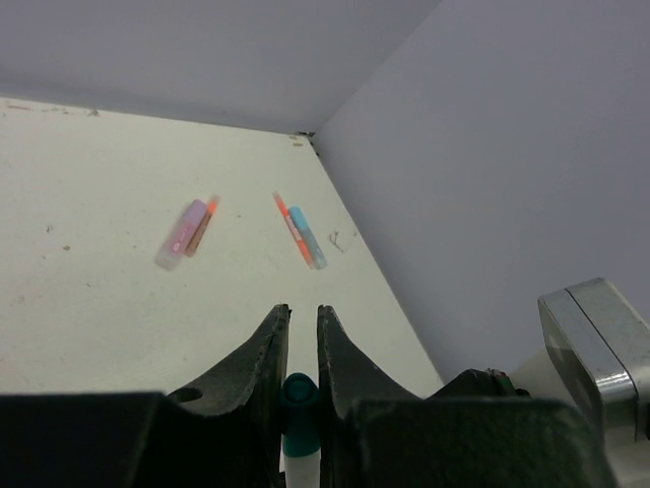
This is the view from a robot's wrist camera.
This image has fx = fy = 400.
> Is the purple marker at (x=185, y=232) at less than 1000 millimetres from the camera?
yes
> I'd like to know the distance between the purple marker at (x=185, y=232) and the teal cap at (x=300, y=407).
445 millimetres
> Please tell me the depth of the surface at (x=44, y=337) as seen from the camera.
365 millimetres
